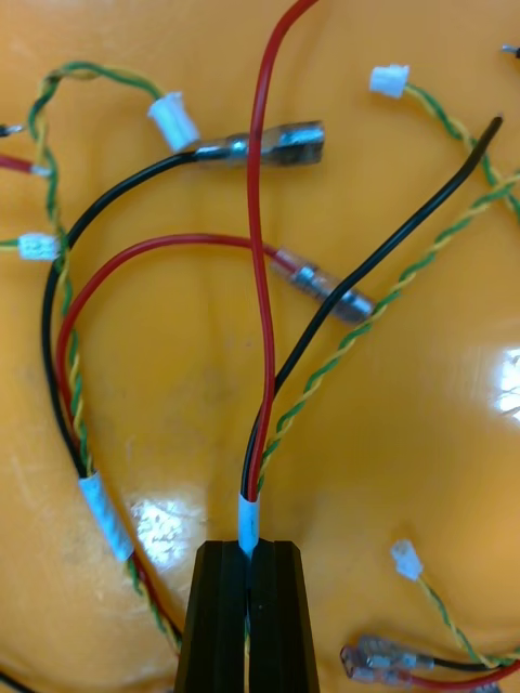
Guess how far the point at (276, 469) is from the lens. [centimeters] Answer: 10.0
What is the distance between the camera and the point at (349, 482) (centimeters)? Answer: 10.2
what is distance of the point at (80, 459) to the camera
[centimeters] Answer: 9.4
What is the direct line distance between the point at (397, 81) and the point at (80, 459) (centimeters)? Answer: 9.7
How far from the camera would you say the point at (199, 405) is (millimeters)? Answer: 94
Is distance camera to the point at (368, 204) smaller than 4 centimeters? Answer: No.
